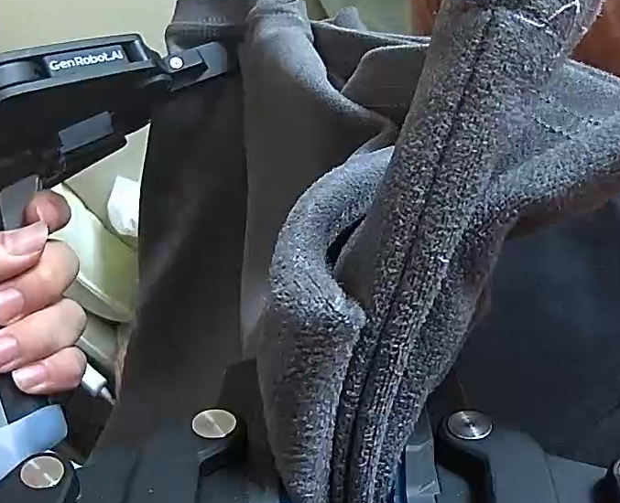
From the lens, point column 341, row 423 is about 8cm away.
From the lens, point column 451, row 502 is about 8cm away.
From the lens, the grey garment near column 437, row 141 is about 7cm away.
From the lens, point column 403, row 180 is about 7cm away.
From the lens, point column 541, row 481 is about 7cm away.
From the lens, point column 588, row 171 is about 8cm away.
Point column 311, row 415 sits 8cm from the camera.
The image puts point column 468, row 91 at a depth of 7cm.
